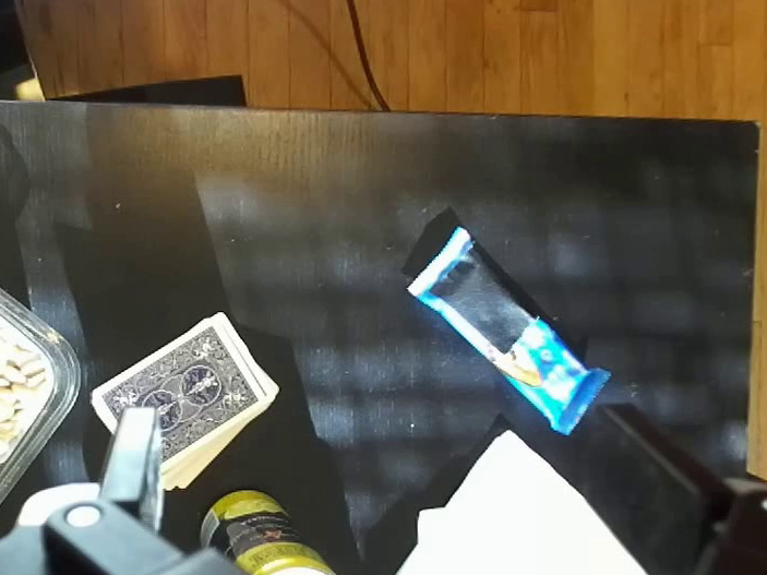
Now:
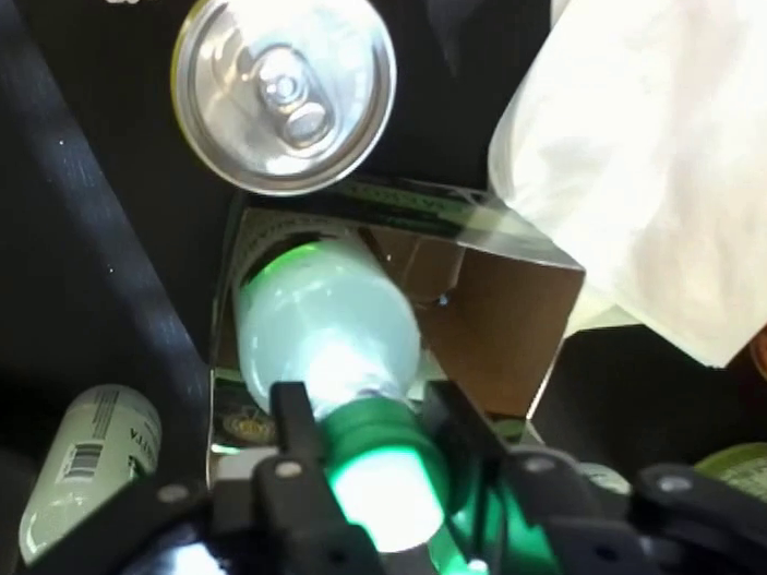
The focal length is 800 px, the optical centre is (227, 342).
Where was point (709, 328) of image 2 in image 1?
out of view
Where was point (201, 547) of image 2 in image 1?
moved
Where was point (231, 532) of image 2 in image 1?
on the gripper
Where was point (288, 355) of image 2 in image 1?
out of view
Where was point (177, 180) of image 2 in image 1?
out of view
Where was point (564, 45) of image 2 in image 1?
[429, 552]
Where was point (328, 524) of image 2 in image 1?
on the gripper
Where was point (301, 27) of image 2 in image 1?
out of view
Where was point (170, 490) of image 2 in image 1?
on the gripper
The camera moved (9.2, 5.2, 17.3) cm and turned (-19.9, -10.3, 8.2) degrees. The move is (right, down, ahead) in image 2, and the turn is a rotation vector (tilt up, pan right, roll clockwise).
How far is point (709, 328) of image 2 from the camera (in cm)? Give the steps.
Same point in image 1: out of view, so can't triangulate
Estimated depth ~ 36.2 cm
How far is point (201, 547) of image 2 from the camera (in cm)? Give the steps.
Same point in image 1: it moved, so can't triangulate
Estimated depth ~ 11.6 cm
